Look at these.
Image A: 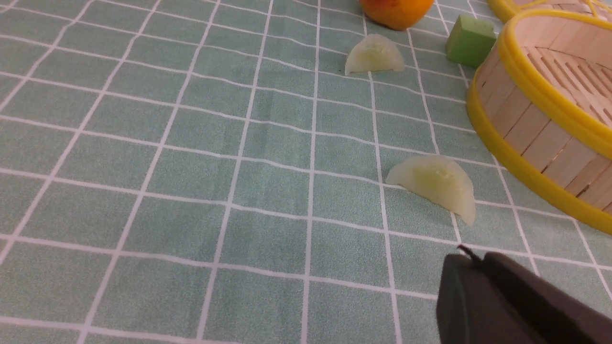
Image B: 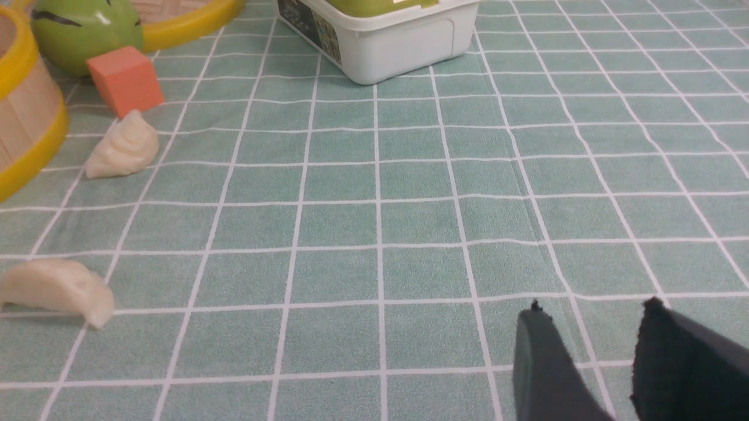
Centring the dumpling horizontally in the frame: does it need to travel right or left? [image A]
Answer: left
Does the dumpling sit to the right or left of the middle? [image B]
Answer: left
